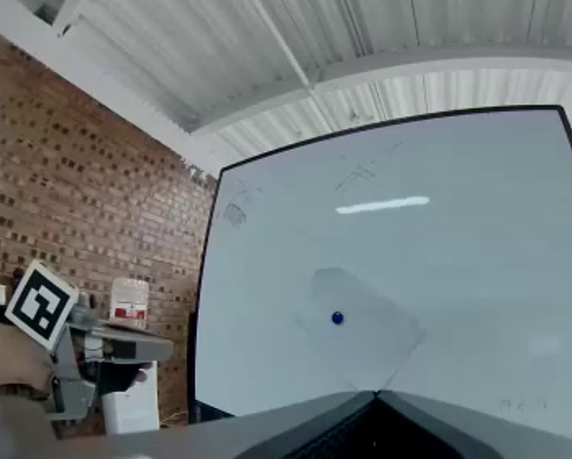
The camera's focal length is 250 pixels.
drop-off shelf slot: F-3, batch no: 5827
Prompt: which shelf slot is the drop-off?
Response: F-3

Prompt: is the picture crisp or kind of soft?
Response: kind of soft

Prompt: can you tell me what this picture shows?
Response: a wide-angle view of a big whiteboard with a small dark blue round thing on it, next to a brick wall and under a white ridged ceiling, with a hand-held device carrying a black and white marker at the left.

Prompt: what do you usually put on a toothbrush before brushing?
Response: toothpaste

Prompt: Say the depth of the spot at pixel x=230, y=149.
Response: 295 centimeters.

